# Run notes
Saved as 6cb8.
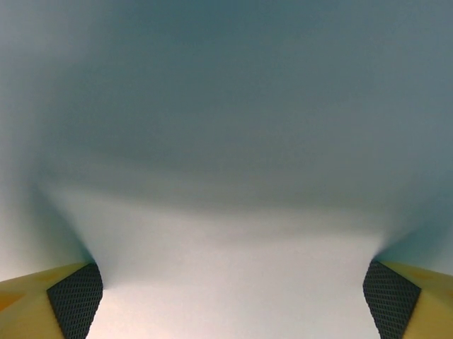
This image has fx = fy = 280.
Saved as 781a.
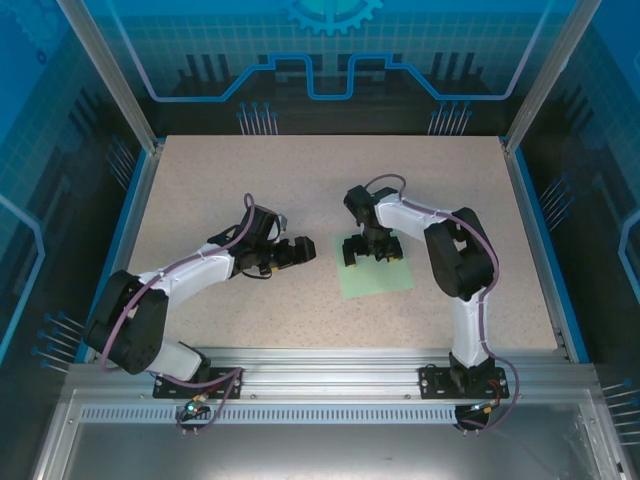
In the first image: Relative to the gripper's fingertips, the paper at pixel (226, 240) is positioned 0.002 metres to the left, 0.016 metres up and 0.001 metres back.
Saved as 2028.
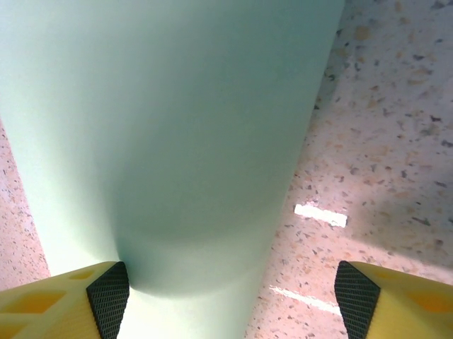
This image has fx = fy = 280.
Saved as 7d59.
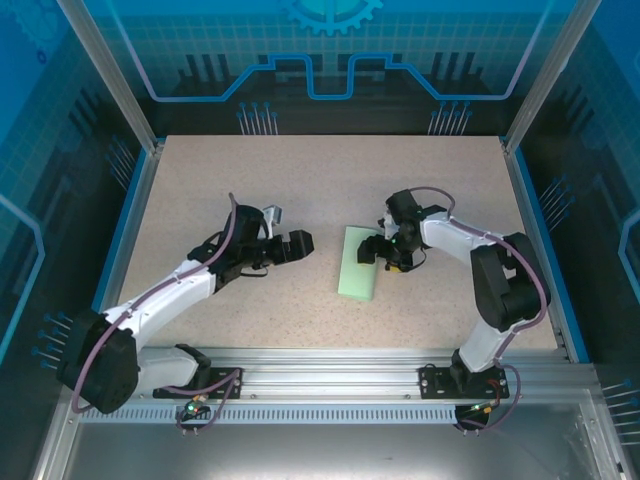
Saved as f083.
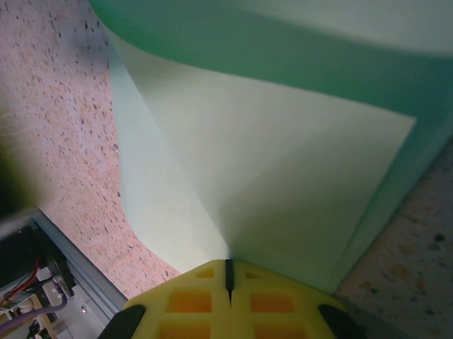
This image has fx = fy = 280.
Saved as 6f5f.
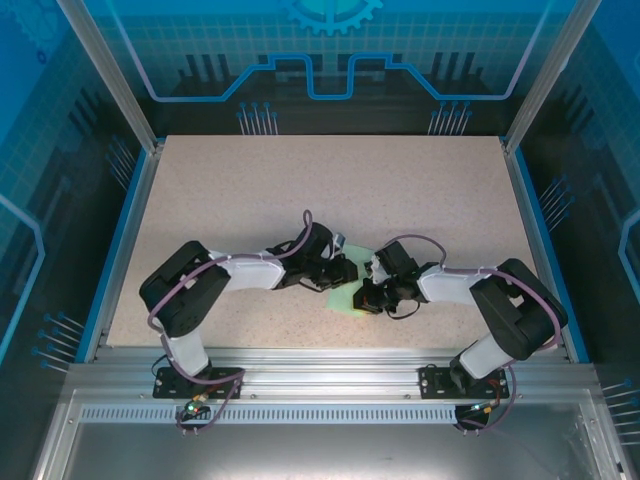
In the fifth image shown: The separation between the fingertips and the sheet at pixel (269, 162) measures 0.045 metres.
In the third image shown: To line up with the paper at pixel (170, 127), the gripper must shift left.
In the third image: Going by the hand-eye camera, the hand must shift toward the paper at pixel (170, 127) up.
